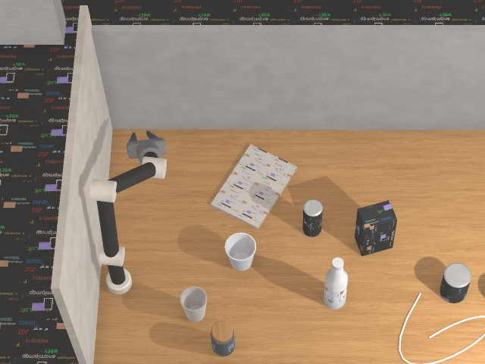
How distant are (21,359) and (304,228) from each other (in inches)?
48.74

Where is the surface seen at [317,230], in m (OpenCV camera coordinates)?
(0.210, 0.137, 3.587)

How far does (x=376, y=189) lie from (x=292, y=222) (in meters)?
0.267

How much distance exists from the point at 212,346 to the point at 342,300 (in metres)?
0.374

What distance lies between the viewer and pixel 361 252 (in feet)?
11.695

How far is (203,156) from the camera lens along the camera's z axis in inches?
147.95

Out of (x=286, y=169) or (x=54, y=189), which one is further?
(x=54, y=189)

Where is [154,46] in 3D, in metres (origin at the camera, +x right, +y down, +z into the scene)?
(-0.236, -0.365, 3.441)

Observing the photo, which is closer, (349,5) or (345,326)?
(345,326)

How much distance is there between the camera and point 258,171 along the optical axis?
3.718 metres

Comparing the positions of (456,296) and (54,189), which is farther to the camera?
(54,189)

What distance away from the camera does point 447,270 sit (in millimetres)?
3434

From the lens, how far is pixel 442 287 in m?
3.471

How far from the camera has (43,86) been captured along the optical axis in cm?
483.1

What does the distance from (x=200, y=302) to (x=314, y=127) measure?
65.5 cm

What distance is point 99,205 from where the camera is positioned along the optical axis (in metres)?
3.215

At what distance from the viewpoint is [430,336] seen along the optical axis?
11.333 feet
